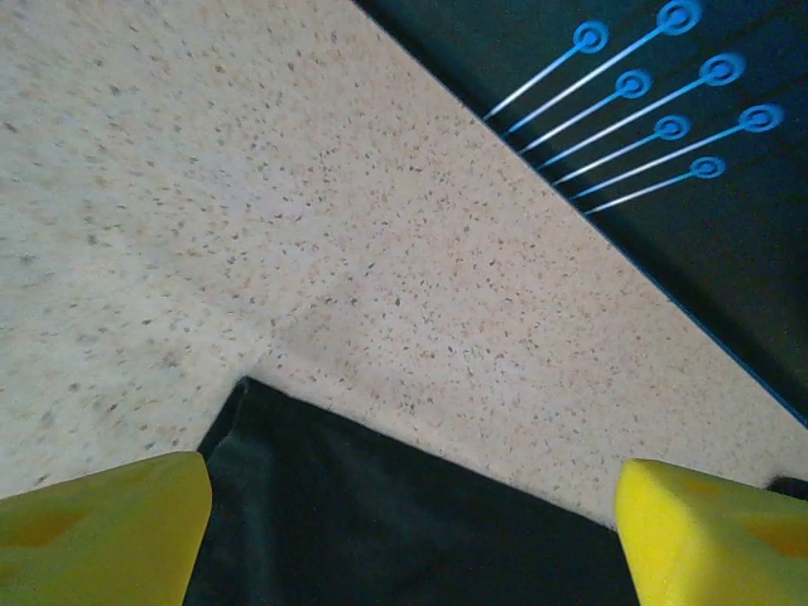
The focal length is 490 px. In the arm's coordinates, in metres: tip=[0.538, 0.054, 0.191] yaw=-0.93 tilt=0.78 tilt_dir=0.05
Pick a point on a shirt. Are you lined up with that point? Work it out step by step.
Shirt: at (404, 530)
Spot straight below the gripper: (245, 418)
Offset right in the picture ≈ 0.089 m
Offset up in the picture ≈ -0.065 m
Picture right, in the arm's axes = (cos(yaw), sin(yaw)) = (cos(-0.93), sin(-0.93)) = (0.598, -0.802)
Picture up, in the arm's axes = (-sin(yaw), cos(yaw)) = (0.802, 0.598)
Move = offset right * picture right + offset up * picture up = 0.089 * (0.598, -0.802) + (-0.065) * (0.802, 0.598) = (0.001, -0.110) m
Target = tip + move = (0.538, 0.054) + (0.001, -0.110) = (0.539, -0.056) m
Length of the move = sqrt(0.001^2 + (-0.110)^2) = 0.110 m
Lined up (within 0.02 m)? 0.110 >= 0.02, so no
